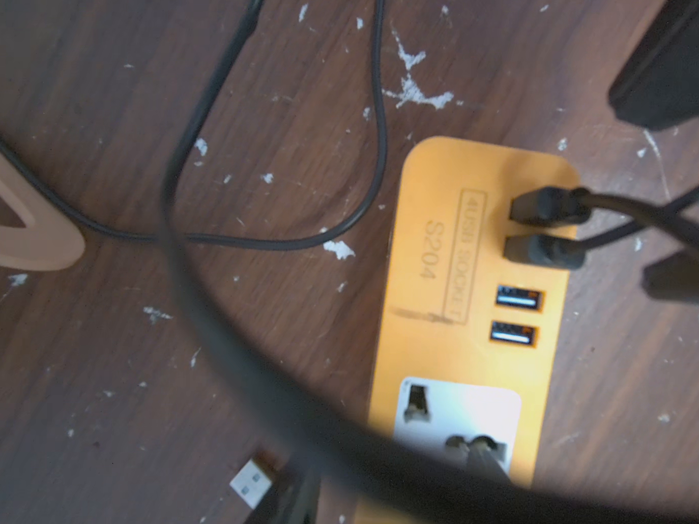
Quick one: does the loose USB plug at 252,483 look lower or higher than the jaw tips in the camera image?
lower
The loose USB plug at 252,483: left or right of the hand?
left
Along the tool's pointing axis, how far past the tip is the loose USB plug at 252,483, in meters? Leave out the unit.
0.015
